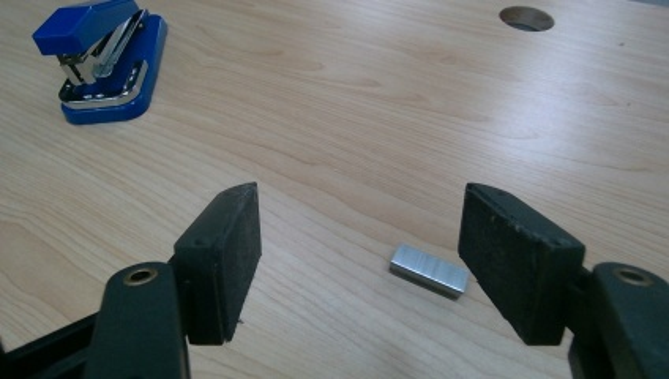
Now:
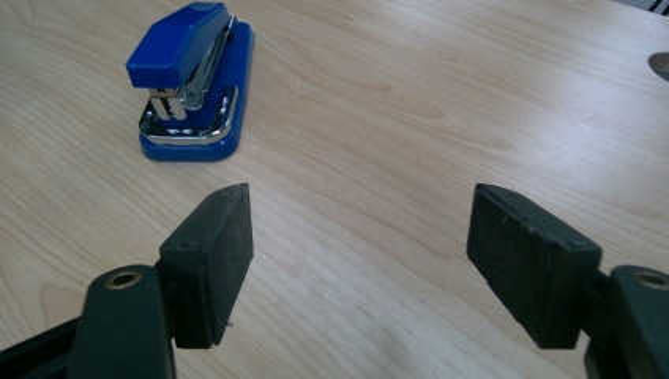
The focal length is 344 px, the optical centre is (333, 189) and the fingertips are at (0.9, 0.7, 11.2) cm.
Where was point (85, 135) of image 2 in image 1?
[16, 112]
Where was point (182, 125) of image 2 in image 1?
[95, 91]
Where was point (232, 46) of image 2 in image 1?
[144, 33]
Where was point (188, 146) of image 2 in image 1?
[102, 107]
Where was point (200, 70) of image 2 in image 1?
[108, 47]
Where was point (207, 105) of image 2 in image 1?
[117, 74]
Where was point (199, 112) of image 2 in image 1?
[109, 79]
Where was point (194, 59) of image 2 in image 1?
[98, 34]
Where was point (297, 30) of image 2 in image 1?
[205, 18]
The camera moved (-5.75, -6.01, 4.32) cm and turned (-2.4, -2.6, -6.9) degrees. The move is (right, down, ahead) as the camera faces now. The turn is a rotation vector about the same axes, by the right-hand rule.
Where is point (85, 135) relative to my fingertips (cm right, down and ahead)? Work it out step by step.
In image 1: (16, 112)
Lens distortion: small
Corrected for the turn = (16, 112) rotated by (2.4, 2.6, 6.9) degrees = (52, 64)
Shift in y = 64 - 135 = -71 px
Pixels from centre = 64 - 189 = -125 px
Depth = (focal length × move down - pixels from centre × move ahead) / shift = (344 × (-6.01) - (-125) × 4.32) / (-71) = (-2067.44 - (-540)) / (-71) = -1527.44 / (-71) = 21.5 cm
Right of the camera ≈ -15.7 cm
Down from the camera ≈ -3.4 cm
From the fingertips = (right, down, depth) - fingertips = (-15.7, -3.4, 21.5) - (0.9, 0.7, 11.2) = (-16.6, -4.1, 10.3) cm
Would the fingertips close on that exact spot? no
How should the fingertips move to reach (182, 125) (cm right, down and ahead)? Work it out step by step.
In image 1: (95, 91)
Lens distortion: small
Corrected for the turn = (95, 91) rotated by (2.4, 2.6, 6.9) degrees = (128, 52)
Shift in y = 52 - 125 = -73 px
Pixels from centre = 52 - 189 = -137 px
Depth = (focal length × move down - pixels from centre × move ahead) / shift = (344 × (-6.01) - (-137) × 4.32) / (-73) = (-2067.44 - (-591.84)) / (-73) = -1475.6 / (-73) = 20.2 cm
Right of the camera = (x - centre x) × depth / focal length = (182 - 333) × 20.2 / 344 = -8.9 cm
Down from the camera = (y - centre y) × depth / focal length = (125 - 189) × 20.2 / 344 = -3.8 cm
From the fingertips = (right, down, depth) - fingertips = (-8.9, -3.8, 20.2) - (0.9, 0.7, 11.2) = (-9.8, -4.5, 9.0) cm
Would the fingertips close on that exact spot? no
